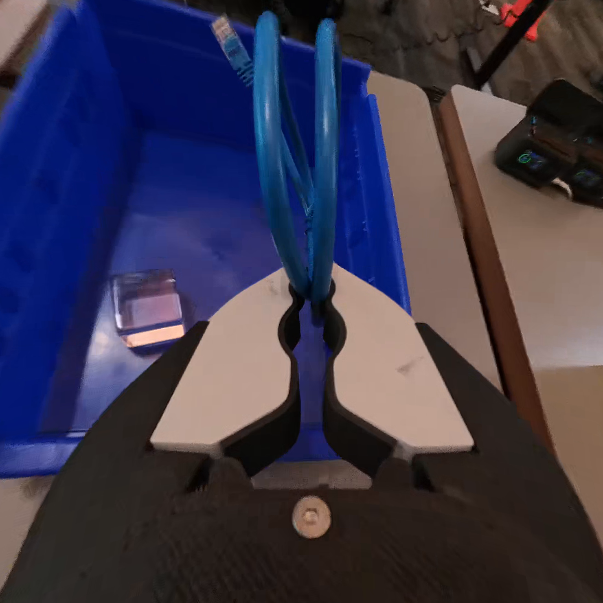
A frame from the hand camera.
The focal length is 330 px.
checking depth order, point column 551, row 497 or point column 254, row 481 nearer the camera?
point column 551, row 497
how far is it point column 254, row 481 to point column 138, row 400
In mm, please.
around 180 mm
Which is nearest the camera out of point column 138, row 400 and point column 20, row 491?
point column 138, row 400
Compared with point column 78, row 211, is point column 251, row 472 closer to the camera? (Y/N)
Y
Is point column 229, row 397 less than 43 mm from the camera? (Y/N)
N
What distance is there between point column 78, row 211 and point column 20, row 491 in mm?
around 171 mm
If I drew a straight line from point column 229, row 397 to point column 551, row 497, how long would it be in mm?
around 63 mm
